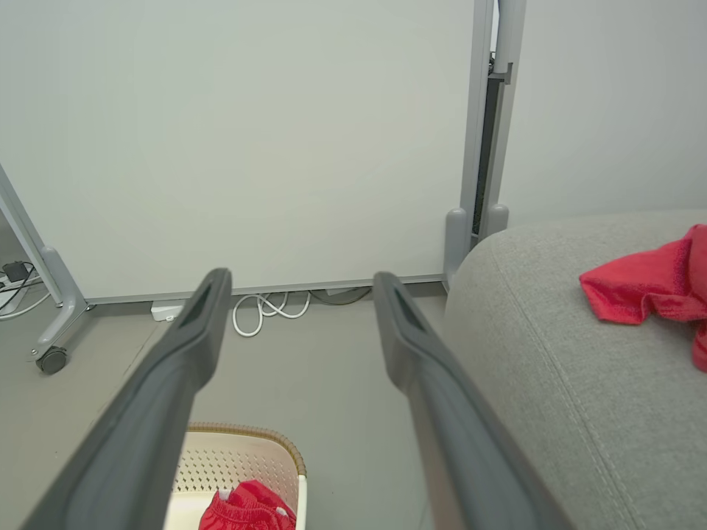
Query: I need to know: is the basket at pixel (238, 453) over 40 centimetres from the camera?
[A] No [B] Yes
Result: [B] Yes
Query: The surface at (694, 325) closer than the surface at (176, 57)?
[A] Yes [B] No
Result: [A] Yes
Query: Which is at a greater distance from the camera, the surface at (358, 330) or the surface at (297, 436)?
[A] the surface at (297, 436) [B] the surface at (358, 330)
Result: [B] the surface at (358, 330)
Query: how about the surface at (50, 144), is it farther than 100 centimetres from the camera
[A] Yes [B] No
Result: [B] No
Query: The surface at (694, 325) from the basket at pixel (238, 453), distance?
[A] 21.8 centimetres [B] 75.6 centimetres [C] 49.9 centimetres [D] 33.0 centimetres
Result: [C] 49.9 centimetres
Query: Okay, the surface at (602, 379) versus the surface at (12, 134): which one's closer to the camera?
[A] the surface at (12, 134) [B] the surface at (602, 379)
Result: [B] the surface at (602, 379)
